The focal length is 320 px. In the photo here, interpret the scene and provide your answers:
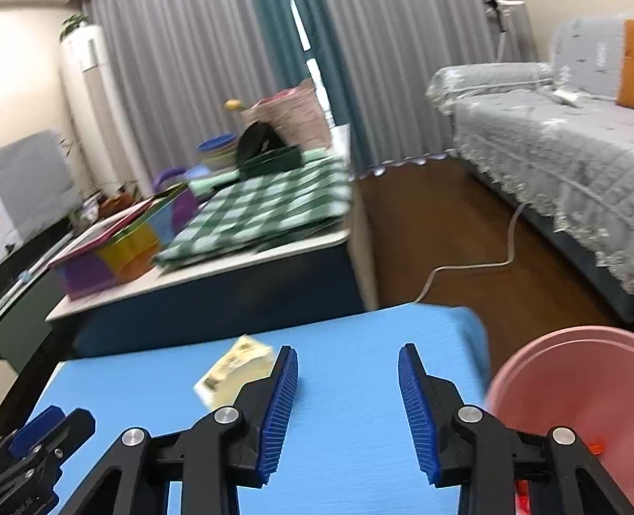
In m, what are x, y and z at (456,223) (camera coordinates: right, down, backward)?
(0.525, -0.133, -1.140)

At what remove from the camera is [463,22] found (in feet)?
5.06

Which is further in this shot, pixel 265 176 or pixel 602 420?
pixel 265 176

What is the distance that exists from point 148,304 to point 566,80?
1.90 m

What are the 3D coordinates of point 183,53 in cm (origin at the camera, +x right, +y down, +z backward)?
(-96.7, -143.1, -178.9)

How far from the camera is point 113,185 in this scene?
67.84 inches

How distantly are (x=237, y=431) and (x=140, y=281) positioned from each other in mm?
417

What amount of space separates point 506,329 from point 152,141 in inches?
97.14

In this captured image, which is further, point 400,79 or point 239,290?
point 400,79

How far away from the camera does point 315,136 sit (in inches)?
32.81

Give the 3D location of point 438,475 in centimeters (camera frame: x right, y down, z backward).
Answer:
(2.7, 5.0, -5.7)

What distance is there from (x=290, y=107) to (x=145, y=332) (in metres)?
0.65

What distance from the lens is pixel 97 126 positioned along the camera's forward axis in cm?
158.7

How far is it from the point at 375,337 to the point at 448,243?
819 mm

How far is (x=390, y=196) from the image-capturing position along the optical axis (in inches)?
63.42

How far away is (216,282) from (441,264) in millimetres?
758

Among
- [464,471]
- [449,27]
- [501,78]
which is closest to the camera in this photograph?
[464,471]

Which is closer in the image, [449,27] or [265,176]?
[265,176]

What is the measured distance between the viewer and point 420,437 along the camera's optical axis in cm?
7.4

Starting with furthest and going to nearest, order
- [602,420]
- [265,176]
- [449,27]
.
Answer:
[449,27]
[265,176]
[602,420]

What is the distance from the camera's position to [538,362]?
280 mm

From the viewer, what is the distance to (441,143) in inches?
78.06

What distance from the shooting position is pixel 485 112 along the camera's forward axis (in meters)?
0.99
